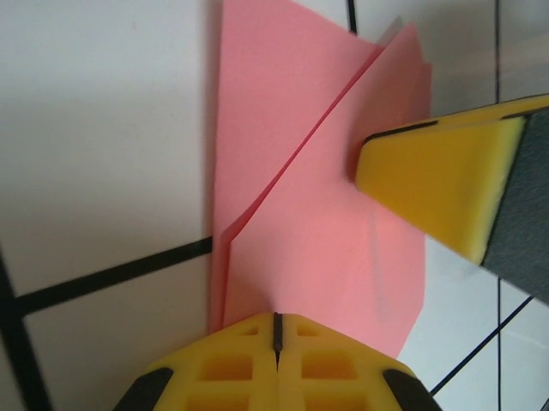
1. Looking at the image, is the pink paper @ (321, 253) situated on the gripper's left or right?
Right
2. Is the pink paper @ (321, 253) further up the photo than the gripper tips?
Yes
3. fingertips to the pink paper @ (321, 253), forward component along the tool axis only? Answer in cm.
About 1.8 cm
